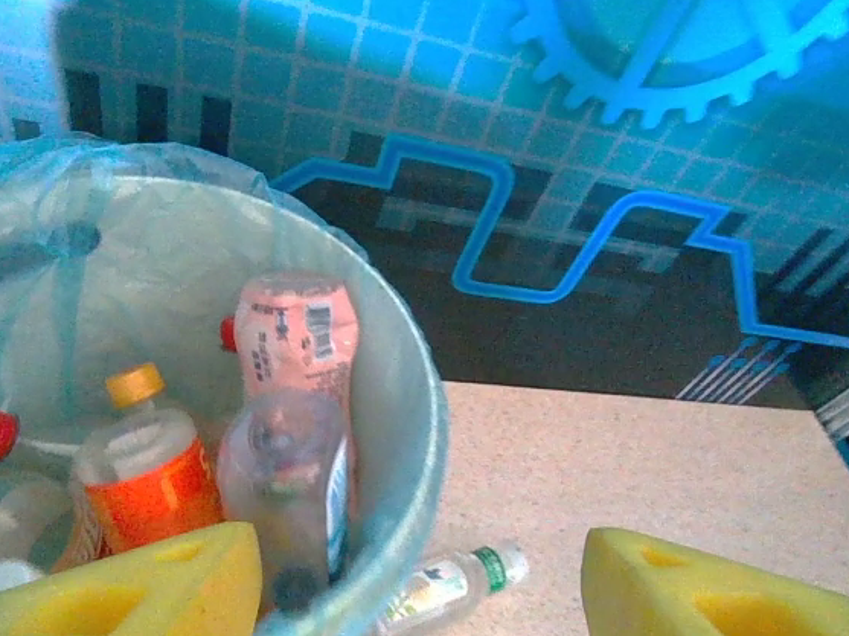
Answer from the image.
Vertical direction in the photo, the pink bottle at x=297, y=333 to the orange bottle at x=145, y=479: down.
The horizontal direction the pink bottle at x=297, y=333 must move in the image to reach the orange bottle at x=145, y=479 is left.
